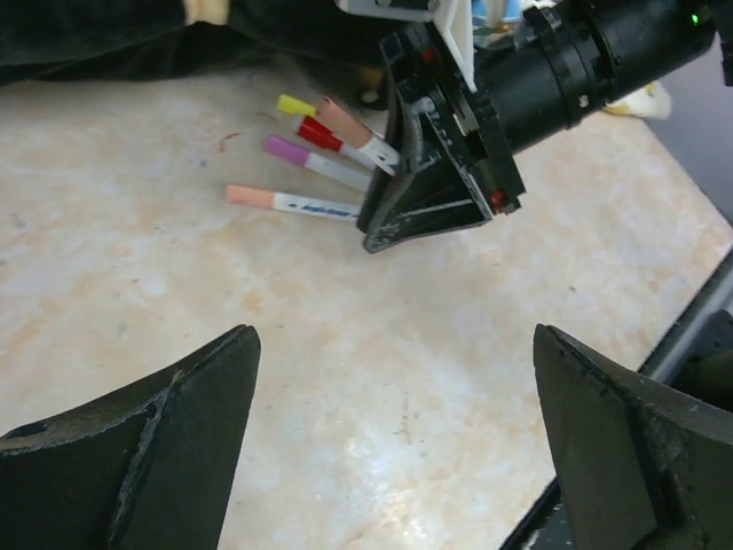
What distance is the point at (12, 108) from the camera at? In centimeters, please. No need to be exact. That's 30 centimeters.
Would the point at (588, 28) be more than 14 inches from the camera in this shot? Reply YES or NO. NO
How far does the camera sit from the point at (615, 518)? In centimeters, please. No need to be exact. That's 9 centimeters.
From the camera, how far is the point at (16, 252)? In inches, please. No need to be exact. It's roughly 11 inches from the lens.
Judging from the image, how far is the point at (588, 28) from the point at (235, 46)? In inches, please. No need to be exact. Looks like 9 inches.
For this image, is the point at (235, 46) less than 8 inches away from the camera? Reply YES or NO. NO
